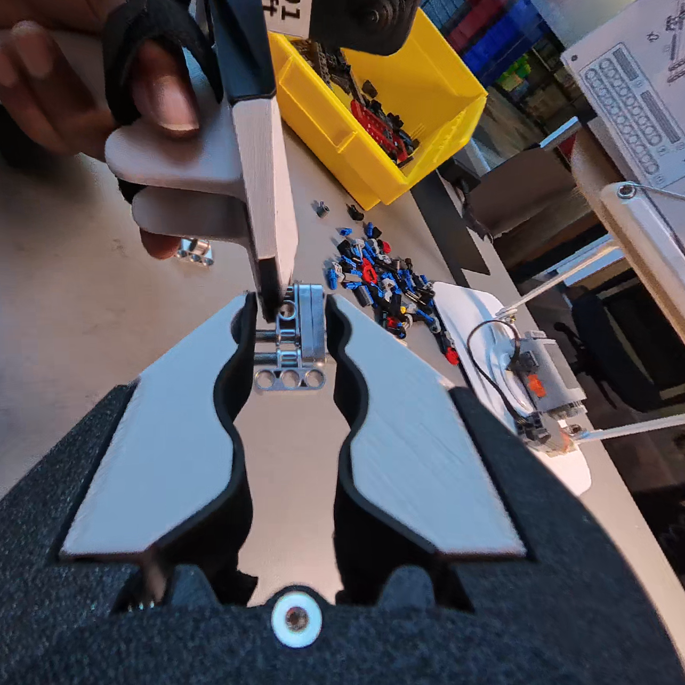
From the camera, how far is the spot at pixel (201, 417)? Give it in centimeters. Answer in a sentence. The z-distance from the camera to the spot at pixel (201, 417) is 8.4 centimeters.
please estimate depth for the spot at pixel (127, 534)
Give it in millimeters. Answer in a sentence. The camera sees the spot at pixel (127, 534) at a depth of 62 millimeters.
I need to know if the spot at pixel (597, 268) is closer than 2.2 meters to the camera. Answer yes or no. no
